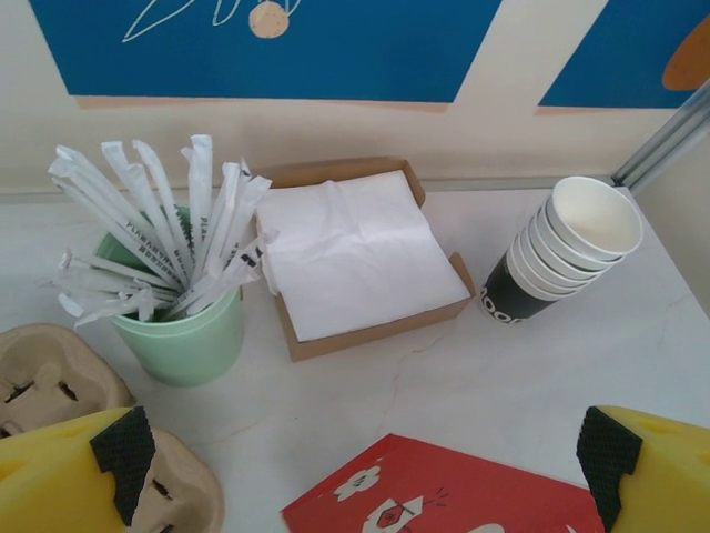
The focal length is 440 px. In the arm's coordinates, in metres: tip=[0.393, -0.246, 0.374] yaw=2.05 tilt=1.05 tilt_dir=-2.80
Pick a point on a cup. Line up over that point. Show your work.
Cup: at (592, 217)
Spot straight below the gripper: (272, 520)
Offset right in the picture ≈ 0.269 m
Offset up in the picture ≈ 0.245 m
Picture right, in the arm's axes = (cos(yaw), sin(yaw)) = (cos(2.05), sin(2.05)) = (-0.461, 0.887)
Picture up, in the arm's axes = (-sin(yaw), cos(yaw)) = (-0.887, -0.461)
Move = offset right * picture right + offset up * picture up = 0.269 * (-0.461, 0.887) + 0.245 * (-0.887, -0.461) = (-0.341, 0.126) m
Goal = tip + move = (0.393, -0.246) + (-0.341, 0.126) = (0.052, -0.120) m
Distance to move = sqrt((-0.341)^2 + 0.126^2) = 0.364 m
Lined up before the move (within 0.02 m)? 0.364 >= 0.02, so no
